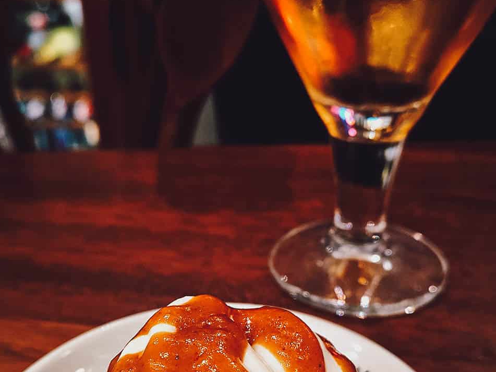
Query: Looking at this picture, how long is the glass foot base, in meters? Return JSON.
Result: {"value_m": 0.067}
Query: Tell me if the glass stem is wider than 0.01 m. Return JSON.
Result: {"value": true}
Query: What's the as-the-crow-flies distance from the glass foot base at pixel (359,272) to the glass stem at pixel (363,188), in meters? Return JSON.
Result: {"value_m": 0.033}
